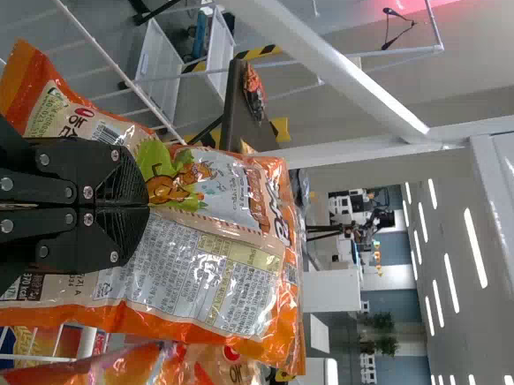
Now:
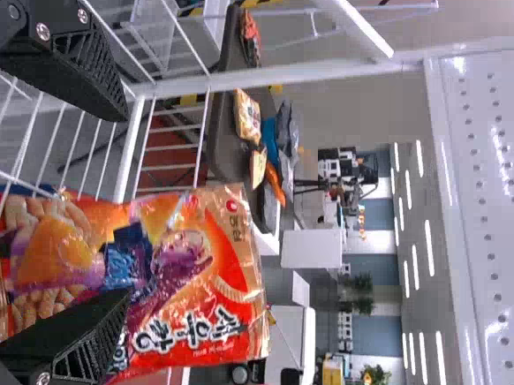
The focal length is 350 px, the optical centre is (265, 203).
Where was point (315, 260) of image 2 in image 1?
[334, 304]
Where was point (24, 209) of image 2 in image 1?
out of view
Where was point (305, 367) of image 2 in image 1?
out of view
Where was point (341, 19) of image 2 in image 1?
[366, 101]
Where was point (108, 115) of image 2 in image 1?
moved
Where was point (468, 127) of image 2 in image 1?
out of view
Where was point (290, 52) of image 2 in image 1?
[294, 99]
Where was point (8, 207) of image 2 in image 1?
out of view
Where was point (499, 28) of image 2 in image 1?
[506, 64]
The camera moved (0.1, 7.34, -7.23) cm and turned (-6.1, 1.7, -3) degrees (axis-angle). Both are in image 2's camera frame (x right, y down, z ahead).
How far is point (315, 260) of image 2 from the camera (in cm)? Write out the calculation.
In image 1: (334, 304)
Lens distortion: small
Without the rotation = (334, 304) rotated by (6.1, -1.7, 3) degrees = (317, 267)
Shift in y = 267 - 260 = 7 px, too small to triangulate
Estimated depth ~ 485.4 cm
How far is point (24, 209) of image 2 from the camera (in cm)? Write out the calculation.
In image 1: out of view, so can't triangulate
Estimated depth ~ 27.5 cm
